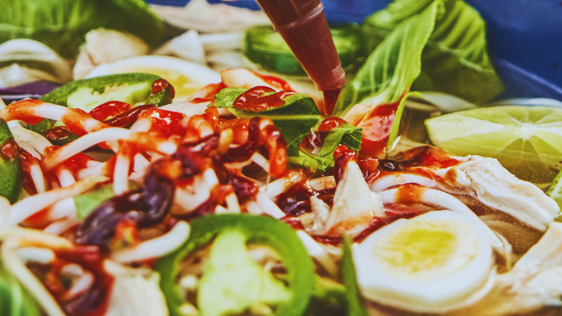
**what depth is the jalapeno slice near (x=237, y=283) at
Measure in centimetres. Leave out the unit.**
20.0

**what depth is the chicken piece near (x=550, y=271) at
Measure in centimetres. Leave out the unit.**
22.0

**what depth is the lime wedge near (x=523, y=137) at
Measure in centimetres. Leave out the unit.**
26.9

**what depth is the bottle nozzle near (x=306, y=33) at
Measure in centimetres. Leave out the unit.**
25.3

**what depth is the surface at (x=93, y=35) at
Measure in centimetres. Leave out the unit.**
30.4

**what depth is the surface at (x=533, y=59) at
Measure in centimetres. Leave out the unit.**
29.6

